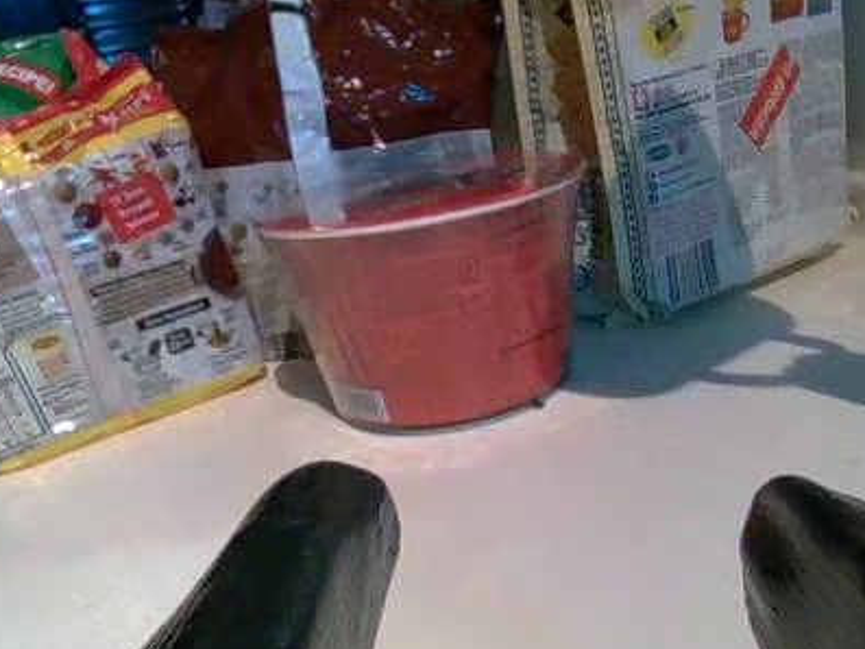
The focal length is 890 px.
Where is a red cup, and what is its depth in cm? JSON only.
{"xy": [434, 292], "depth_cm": 31.9}
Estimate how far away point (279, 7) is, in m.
0.38
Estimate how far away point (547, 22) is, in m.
0.38
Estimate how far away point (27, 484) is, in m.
0.36
